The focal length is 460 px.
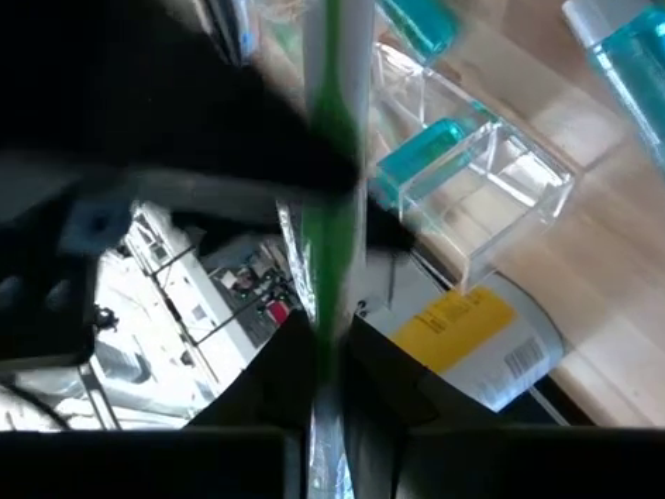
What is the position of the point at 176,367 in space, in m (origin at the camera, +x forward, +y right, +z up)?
(3.733, -1.317, -0.995)

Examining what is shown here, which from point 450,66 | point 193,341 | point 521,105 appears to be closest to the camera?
point 521,105

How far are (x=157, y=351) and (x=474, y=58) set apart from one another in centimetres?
387.7

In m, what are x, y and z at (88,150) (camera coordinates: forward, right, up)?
(0.082, -0.046, 0.019)

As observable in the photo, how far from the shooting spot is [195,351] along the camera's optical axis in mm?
3721

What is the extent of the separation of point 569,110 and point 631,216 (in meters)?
0.066

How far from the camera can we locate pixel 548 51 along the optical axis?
0.235 meters

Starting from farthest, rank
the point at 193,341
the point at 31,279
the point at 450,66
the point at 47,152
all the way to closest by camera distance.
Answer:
1. the point at 193,341
2. the point at 450,66
3. the point at 31,279
4. the point at 47,152

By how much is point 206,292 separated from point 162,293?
360 mm

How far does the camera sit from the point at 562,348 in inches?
15.90

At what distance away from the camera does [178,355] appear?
371.6 cm

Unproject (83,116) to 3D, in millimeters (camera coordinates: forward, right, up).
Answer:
(84, -48, 26)

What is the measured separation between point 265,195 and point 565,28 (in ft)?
0.668

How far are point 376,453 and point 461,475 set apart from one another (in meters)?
0.028

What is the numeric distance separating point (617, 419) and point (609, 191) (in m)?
0.262

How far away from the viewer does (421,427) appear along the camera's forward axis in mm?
57

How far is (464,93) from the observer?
314 millimetres

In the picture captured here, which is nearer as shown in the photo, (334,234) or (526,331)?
(334,234)

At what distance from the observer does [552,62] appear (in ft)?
0.781

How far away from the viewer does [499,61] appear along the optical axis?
0.268 m

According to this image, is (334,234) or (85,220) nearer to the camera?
(334,234)

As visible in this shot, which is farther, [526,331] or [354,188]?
[526,331]

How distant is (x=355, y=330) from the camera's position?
90 mm
